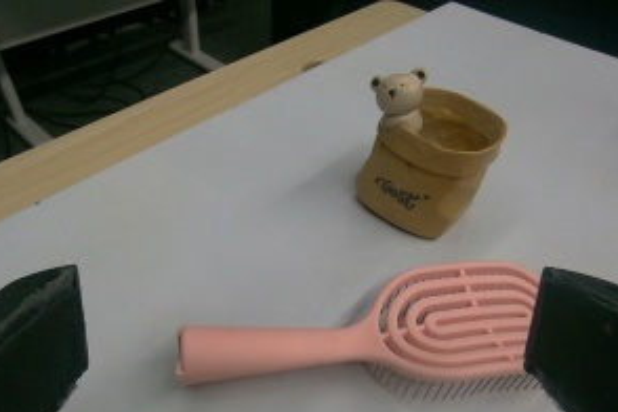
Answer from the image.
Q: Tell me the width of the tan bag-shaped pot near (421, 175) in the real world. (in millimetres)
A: ~73 mm.
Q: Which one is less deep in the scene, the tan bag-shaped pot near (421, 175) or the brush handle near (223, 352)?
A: The brush handle.
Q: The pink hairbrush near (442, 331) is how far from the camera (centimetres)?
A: ~23.7 cm.
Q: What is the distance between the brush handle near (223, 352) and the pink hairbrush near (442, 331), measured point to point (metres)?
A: ~0.114 m.
